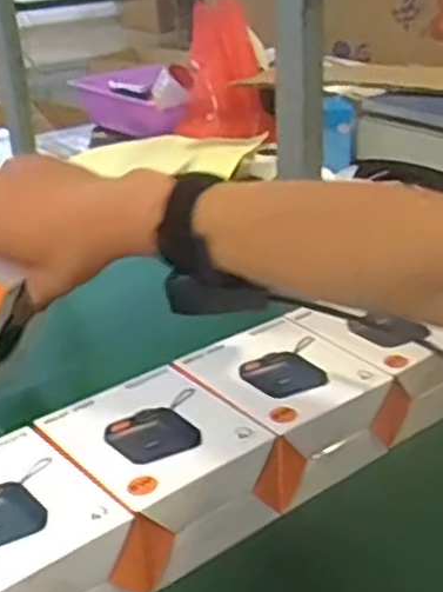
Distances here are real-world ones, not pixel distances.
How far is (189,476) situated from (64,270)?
17.4cm

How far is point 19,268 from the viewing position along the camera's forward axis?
0.529 meters

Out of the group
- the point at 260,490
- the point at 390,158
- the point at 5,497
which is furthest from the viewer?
the point at 390,158

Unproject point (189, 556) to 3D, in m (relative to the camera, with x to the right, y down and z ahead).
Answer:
(-0.019, 0.147, 0.434)

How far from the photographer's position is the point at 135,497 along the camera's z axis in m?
0.405

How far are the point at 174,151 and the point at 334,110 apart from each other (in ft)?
0.741

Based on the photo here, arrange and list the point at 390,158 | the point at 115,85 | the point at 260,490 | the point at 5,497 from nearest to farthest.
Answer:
the point at 5,497 < the point at 260,490 < the point at 390,158 < the point at 115,85

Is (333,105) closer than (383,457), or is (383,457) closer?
(383,457)

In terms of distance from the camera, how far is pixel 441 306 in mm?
395

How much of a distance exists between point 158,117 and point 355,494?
83.9 centimetres

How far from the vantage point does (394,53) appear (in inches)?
62.65

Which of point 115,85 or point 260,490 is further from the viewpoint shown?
point 115,85

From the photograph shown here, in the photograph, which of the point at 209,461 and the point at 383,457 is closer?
the point at 209,461

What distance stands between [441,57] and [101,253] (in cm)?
117.5

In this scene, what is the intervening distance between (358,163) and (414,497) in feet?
1.977

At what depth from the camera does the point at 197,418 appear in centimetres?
46.4

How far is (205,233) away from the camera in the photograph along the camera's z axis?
1.509 feet

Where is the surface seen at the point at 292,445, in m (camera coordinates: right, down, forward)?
(0.042, 0.089, 0.459)

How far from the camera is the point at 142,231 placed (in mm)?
474

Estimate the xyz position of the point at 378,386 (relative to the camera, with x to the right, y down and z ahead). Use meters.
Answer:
(0.100, 0.057, 0.489)

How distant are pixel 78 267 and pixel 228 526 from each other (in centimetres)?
19.0

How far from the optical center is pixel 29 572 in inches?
14.18

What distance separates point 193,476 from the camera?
41.5 centimetres
